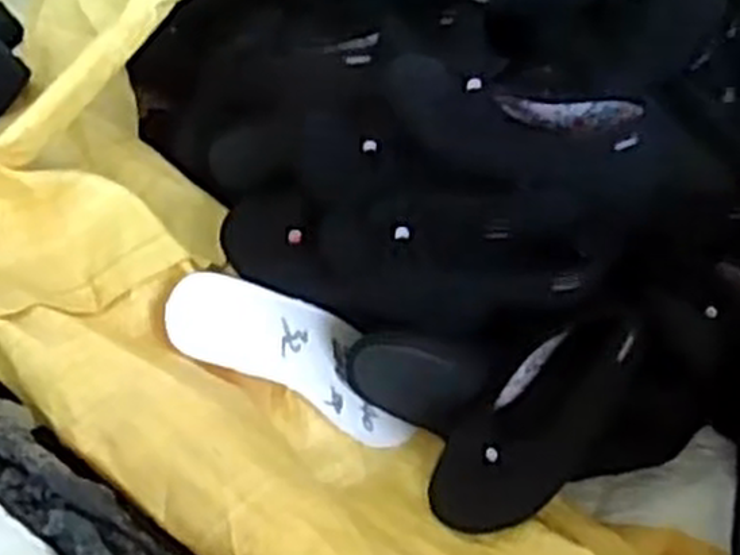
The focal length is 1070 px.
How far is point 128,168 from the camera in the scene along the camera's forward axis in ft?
3.49

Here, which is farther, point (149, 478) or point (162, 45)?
point (162, 45)

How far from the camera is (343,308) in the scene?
0.96 m

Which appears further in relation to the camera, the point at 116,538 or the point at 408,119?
the point at 408,119

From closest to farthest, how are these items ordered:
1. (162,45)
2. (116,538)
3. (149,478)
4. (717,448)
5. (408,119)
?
(116,538)
(149,478)
(408,119)
(717,448)
(162,45)

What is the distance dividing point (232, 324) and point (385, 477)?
0.20 metres

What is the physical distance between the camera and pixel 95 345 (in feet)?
2.70

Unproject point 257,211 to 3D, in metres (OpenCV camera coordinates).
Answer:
(-0.106, -0.062, 0.997)

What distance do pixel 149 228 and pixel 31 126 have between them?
13.6 centimetres

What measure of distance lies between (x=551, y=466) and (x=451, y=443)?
0.295ft

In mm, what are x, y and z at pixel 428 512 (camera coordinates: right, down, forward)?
(52, 210, 967)

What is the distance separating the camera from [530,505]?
0.96 m

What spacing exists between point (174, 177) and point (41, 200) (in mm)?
175

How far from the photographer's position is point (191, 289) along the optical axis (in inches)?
36.89

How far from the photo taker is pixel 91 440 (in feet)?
2.58

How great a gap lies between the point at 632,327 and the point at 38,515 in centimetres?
56.6

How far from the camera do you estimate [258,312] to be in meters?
0.96

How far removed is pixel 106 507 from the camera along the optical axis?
25.19 inches

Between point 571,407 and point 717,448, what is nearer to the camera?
point 571,407

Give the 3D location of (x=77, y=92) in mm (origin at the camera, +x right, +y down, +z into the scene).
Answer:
(-260, -165, 933)

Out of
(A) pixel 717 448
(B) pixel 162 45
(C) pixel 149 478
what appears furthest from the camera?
(B) pixel 162 45

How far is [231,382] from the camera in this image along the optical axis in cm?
91.6

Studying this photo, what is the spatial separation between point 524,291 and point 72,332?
15.89 inches
